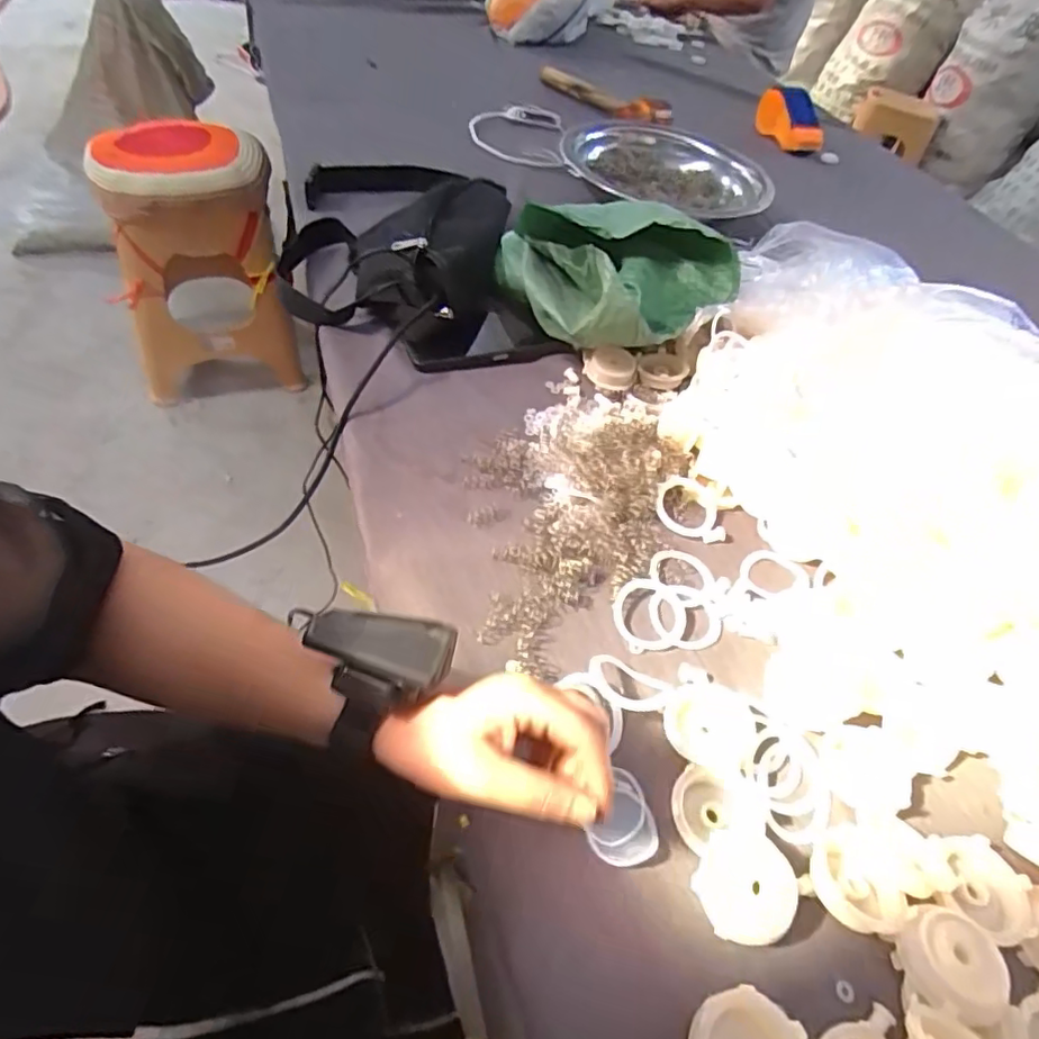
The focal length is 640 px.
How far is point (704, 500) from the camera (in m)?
0.536
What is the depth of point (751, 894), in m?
0.343
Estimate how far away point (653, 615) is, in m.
0.465
